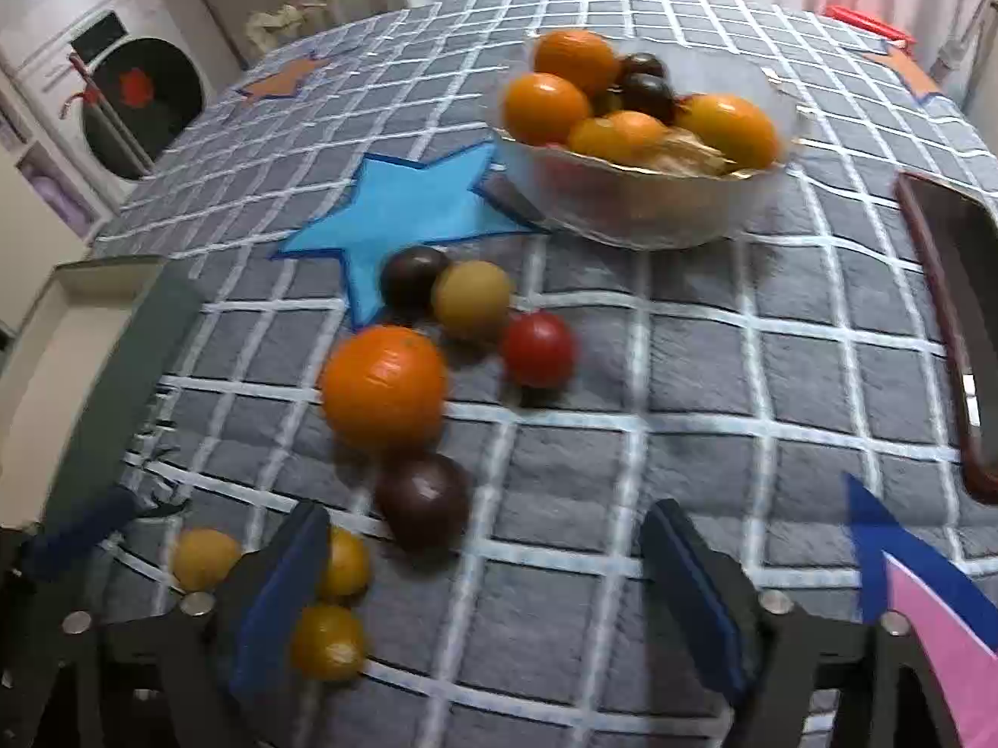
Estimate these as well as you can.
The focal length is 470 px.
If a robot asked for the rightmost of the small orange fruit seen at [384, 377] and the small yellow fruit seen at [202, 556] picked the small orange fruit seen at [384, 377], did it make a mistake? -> no
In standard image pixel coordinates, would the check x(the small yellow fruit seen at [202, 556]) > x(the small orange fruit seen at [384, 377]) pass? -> no
